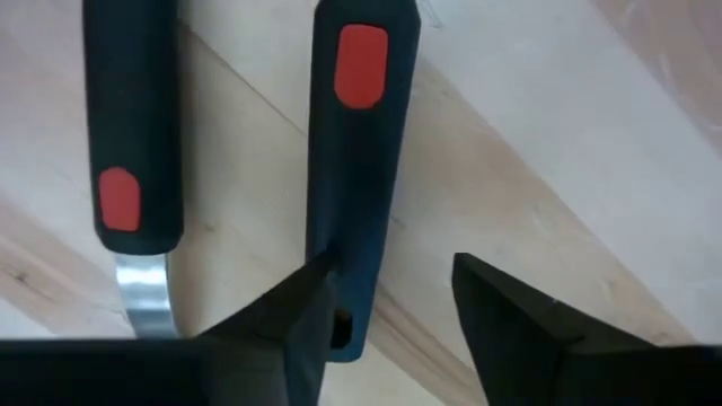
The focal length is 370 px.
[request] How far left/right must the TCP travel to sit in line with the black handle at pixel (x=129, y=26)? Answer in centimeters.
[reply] 7.3 left
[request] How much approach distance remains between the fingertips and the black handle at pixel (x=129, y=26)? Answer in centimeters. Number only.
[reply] 1.2
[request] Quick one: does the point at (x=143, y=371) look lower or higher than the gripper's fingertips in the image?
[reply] lower
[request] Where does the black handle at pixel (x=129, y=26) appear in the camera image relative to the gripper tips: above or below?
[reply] above
